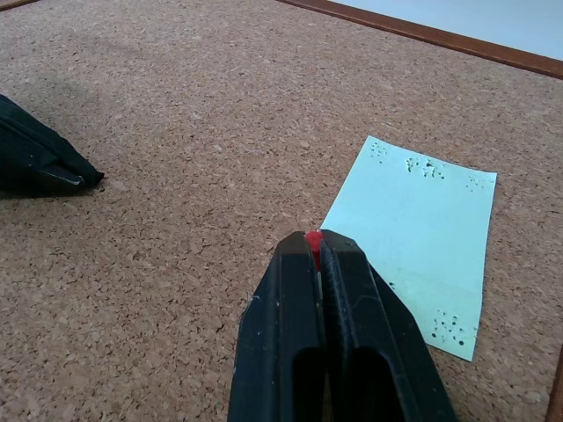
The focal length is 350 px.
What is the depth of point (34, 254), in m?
0.11
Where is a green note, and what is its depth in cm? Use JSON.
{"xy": [413, 208], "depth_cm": 12.1}
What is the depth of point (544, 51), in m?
0.22
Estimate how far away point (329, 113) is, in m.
0.16
